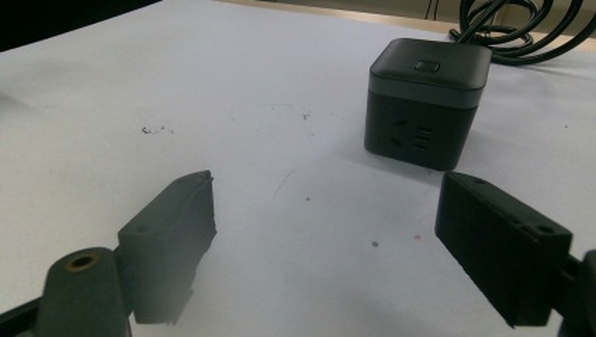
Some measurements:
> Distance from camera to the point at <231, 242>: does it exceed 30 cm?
No
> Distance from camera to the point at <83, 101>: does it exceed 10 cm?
Yes
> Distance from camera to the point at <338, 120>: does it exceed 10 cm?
Yes
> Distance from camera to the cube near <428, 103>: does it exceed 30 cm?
No
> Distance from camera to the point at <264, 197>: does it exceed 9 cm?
Yes
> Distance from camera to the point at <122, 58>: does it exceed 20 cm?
Yes
